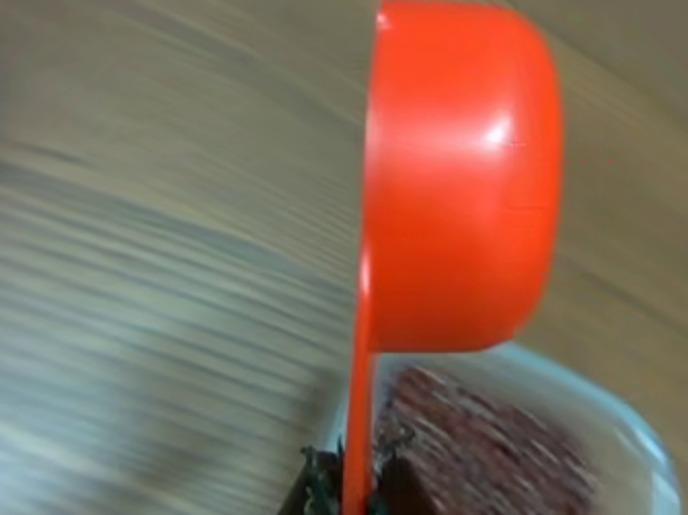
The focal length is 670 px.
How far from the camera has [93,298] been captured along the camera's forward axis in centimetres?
30.1

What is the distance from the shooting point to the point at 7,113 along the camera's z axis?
12.34 inches

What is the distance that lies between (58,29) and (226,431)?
215 millimetres

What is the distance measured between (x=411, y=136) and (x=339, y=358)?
25.3cm

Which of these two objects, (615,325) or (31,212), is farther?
(615,325)

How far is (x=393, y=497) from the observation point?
0.251ft

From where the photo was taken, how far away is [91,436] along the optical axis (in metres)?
0.283

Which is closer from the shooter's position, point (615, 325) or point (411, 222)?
point (411, 222)

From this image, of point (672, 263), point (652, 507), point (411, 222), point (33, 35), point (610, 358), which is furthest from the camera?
point (672, 263)

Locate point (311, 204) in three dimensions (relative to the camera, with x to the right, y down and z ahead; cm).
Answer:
(-1.7, -2.8, 35.5)

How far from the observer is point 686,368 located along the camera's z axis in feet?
1.345

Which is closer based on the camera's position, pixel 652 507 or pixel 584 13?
pixel 652 507

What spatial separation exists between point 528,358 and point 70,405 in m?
0.194

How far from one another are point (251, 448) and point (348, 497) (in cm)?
23.9

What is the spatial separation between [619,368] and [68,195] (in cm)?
31.6

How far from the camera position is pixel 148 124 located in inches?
13.27

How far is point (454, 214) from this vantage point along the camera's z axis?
87 mm

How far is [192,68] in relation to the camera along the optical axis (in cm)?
35.6

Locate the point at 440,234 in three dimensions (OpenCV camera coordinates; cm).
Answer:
(1.3, -0.3, 8.8)

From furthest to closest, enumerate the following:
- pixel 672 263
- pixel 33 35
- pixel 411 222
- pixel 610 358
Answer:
pixel 672 263 → pixel 610 358 → pixel 33 35 → pixel 411 222

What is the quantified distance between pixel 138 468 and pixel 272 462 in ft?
0.188

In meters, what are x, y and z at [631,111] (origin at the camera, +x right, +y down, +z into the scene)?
(0.210, -0.106, 0.472)

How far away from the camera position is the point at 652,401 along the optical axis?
392 millimetres
